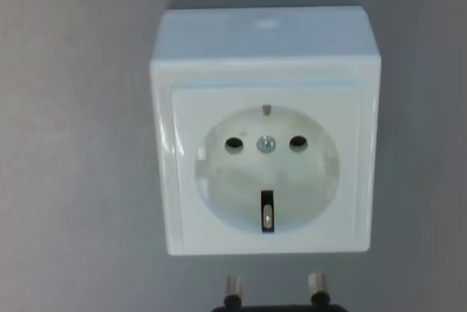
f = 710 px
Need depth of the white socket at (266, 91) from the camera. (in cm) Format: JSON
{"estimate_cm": 18.3}
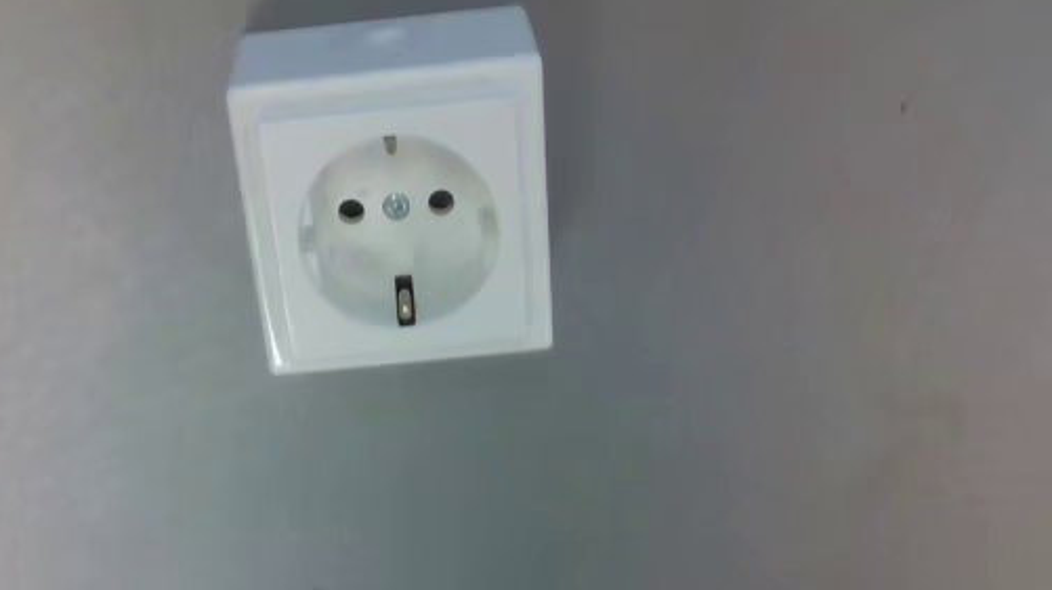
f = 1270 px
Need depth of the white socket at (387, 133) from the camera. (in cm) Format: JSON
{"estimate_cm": 24.3}
